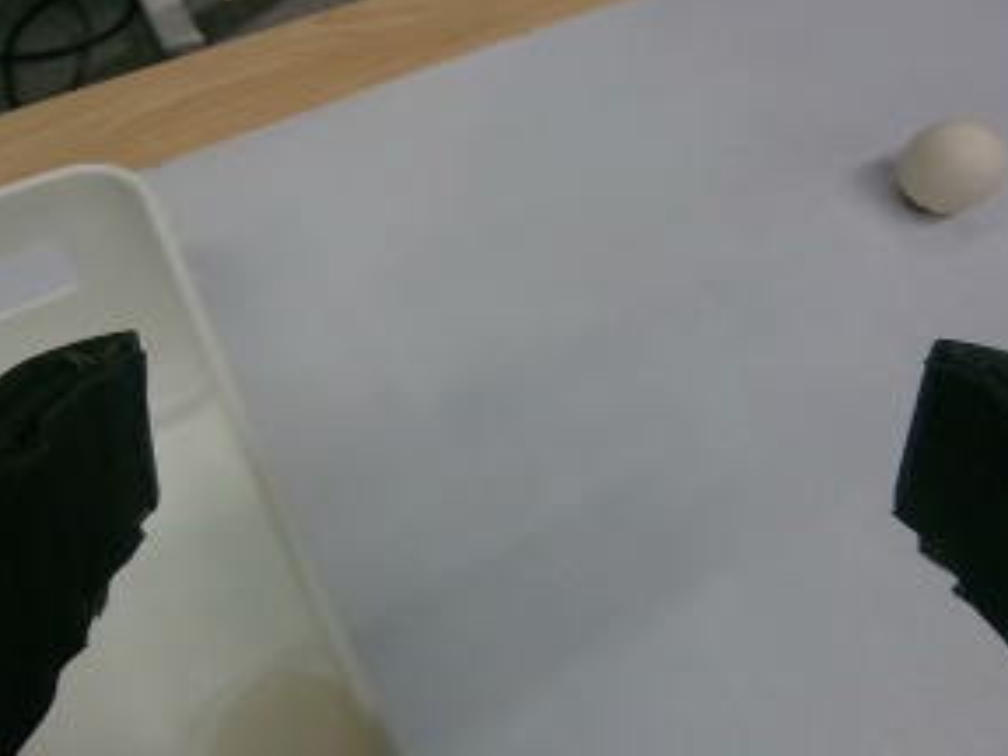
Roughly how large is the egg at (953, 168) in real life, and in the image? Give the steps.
Real span ≈ 4.0 cm
Edges: (931, 124), (973, 209)
Span in the image = √((973 - 931)² + (209 - 124)²) = 95 px
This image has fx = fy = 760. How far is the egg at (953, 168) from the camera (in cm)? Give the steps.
Depth = focal length · real span / span in the image = 760 · 4.0 / 95 = 32.0 cm
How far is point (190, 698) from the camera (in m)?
0.225
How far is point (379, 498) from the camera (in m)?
0.260
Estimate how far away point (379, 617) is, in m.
0.239
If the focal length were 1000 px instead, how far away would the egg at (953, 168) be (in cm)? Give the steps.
Depth = focal length · real span / span in the image = 1000 · 4.0 / 95 = 42.1 cm
